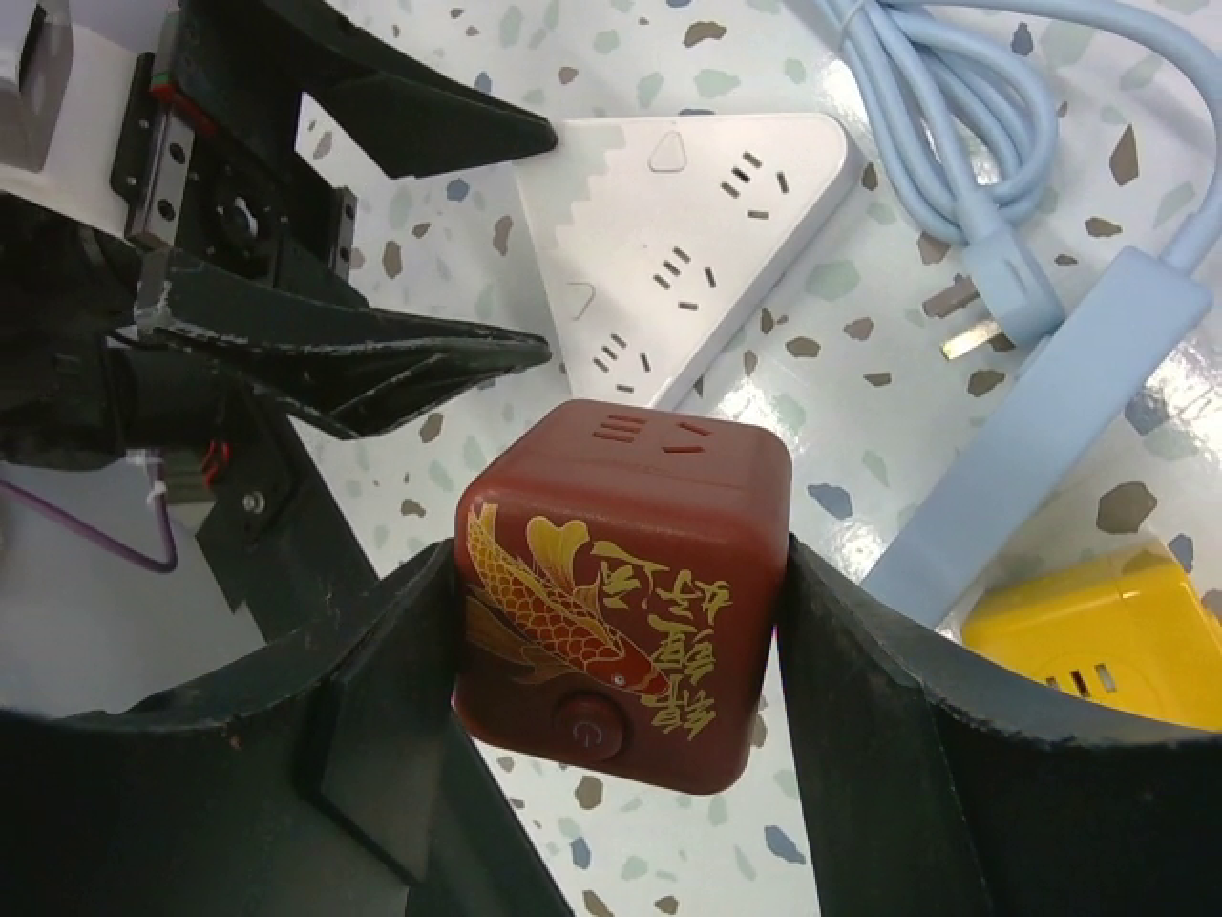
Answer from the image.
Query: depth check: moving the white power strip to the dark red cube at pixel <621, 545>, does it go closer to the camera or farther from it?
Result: closer
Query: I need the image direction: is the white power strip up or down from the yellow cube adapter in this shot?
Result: up
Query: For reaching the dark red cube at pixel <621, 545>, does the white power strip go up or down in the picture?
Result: down
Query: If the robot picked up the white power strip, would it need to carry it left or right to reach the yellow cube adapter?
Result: right
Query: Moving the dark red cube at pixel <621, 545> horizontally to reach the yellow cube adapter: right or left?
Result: right
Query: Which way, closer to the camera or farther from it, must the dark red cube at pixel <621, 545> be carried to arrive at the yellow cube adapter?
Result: farther
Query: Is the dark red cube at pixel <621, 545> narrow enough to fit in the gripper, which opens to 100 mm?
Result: yes
